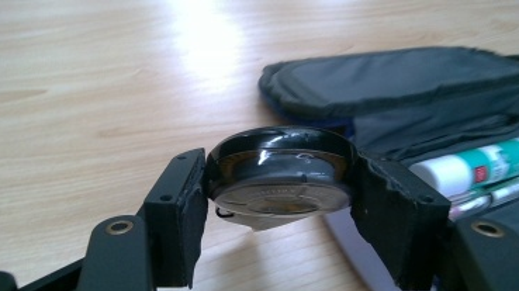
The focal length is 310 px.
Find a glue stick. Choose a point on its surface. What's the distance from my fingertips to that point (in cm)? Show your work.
Where the fingertips would meet: pixel (277, 174), depth ≈ 11.2 cm
Glue stick: pixel (487, 165), depth ≈ 18.8 cm
Forward = object depth - fingertip depth = 18.8 - 11.2 = 7.6 cm
Right of the fingertips ≈ 13.7 cm
Down from the fingertips ≈ -0.4 cm
Distance = √(forward² + right² + down²) = √(7.6² + 13.7² + (-0.4)²) = 15.7 cm
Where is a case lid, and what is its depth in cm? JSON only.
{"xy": [402, 80], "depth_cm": 21.0}
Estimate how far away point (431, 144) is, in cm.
21.9
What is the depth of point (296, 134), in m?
0.088
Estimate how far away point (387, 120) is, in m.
0.196
